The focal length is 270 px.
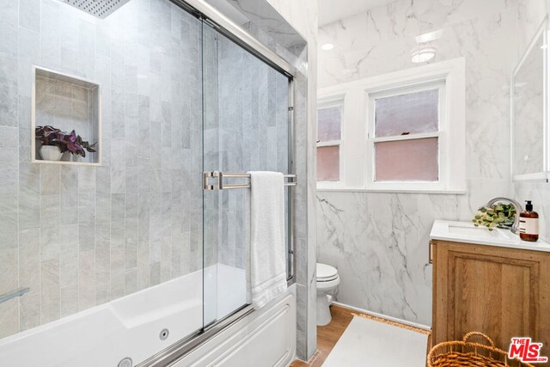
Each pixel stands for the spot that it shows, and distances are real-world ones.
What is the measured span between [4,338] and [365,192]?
8.35 feet

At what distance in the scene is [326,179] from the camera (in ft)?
9.01

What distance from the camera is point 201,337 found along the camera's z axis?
1.14 meters

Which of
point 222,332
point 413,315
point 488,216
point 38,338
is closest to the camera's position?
point 222,332

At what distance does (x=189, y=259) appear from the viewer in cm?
218

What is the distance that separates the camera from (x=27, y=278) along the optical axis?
4.71ft

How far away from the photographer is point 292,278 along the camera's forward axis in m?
1.77

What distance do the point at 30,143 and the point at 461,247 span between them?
2.48 m

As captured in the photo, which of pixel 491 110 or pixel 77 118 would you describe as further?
pixel 491 110

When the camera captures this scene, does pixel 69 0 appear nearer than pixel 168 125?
Yes

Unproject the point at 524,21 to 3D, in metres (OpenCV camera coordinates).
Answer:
(1.64, -1.07, 1.75)

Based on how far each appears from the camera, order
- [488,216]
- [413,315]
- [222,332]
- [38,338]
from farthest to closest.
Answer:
[413,315] > [488,216] > [38,338] > [222,332]

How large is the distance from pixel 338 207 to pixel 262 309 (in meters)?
1.39

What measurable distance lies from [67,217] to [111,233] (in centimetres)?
26

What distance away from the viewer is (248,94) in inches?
64.1

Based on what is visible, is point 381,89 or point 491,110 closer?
point 491,110

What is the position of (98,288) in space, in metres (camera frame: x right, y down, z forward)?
(-1.12, 0.66, 1.69)

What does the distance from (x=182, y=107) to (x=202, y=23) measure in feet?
3.03

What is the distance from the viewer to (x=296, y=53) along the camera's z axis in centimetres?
180

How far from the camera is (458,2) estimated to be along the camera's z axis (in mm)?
2061

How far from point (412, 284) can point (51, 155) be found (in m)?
2.70

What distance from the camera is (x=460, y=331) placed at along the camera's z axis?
5.25ft

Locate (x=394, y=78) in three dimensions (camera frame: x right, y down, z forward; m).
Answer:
(1.03, -0.90, 2.29)
